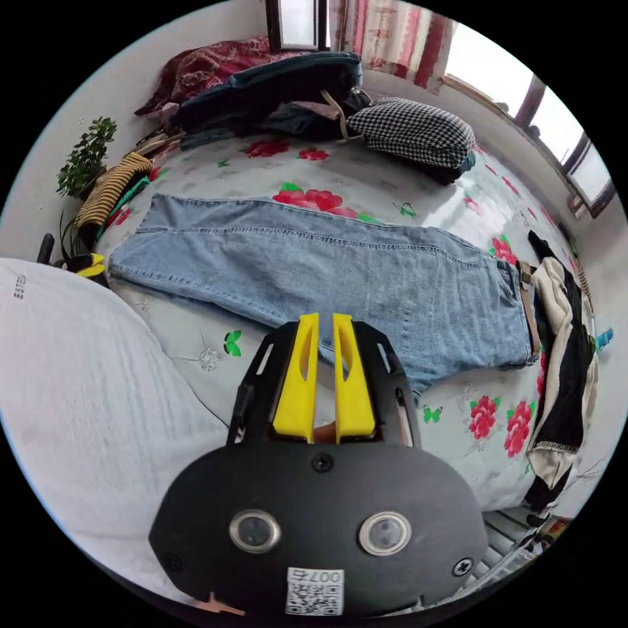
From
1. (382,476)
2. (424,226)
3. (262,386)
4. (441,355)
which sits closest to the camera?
(382,476)

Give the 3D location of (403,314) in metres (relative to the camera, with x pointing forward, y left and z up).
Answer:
(0.254, -0.129, 0.010)

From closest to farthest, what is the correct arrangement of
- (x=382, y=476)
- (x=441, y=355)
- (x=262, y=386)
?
(x=382, y=476)
(x=262, y=386)
(x=441, y=355)

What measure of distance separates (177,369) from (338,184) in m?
0.482

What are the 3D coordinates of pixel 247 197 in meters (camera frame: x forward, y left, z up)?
(0.335, 0.150, 0.270)

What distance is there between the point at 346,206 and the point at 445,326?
28.7 cm

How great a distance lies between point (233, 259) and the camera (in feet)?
0.919

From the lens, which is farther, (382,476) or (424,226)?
(424,226)

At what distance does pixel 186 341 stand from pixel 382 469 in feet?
1.024

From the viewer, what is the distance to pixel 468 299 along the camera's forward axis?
258mm

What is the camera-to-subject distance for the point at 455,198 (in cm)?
35.6

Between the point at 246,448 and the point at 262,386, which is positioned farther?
the point at 262,386

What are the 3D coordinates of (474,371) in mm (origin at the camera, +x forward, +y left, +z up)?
(246, -279, -90)

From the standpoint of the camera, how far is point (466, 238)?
316mm

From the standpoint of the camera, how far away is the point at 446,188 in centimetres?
36.4

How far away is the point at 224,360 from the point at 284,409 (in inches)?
8.65

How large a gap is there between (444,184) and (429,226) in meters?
0.229

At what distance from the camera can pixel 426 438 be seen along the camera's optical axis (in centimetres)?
21.8

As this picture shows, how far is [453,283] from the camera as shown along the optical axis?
26.5 cm

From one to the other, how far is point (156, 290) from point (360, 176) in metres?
0.513

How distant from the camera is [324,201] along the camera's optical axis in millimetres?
327

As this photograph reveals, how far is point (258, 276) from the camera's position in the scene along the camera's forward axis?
10.73 inches

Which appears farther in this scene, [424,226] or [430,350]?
[424,226]
